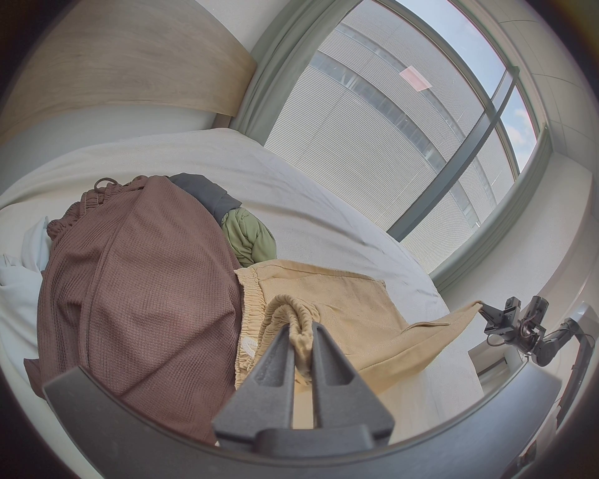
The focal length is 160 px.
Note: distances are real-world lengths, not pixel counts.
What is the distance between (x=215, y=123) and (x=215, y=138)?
1.243ft

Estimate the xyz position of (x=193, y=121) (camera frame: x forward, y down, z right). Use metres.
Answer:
(0.630, -0.618, -0.554)

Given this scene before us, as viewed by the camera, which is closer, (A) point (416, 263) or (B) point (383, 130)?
(B) point (383, 130)

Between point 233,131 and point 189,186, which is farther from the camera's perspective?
point 233,131

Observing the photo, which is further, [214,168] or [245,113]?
[245,113]

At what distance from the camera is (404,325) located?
37.8 cm

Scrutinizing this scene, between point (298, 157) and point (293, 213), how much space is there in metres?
0.837

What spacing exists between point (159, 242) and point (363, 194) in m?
1.362

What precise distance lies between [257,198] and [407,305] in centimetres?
62.5

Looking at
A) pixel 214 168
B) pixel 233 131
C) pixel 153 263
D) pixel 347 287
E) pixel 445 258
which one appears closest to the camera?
pixel 153 263

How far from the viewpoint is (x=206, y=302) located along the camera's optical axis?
5.71 inches

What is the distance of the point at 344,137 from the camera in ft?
3.362

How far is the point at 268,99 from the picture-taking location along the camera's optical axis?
0.794 meters

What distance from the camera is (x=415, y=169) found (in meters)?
1.097

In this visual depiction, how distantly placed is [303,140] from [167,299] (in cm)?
122.6

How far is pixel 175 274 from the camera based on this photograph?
0.137m

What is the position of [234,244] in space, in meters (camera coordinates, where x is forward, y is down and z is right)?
(0.244, 0.008, -0.103)

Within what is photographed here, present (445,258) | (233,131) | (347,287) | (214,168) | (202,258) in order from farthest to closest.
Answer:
(445,258)
(233,131)
(214,168)
(347,287)
(202,258)

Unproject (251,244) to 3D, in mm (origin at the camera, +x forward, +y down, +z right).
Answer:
(258, 8, -78)

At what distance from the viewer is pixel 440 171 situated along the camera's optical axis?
1.053m

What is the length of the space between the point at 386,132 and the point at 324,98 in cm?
51.6

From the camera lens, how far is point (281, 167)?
835mm

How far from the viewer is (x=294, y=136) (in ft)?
3.422
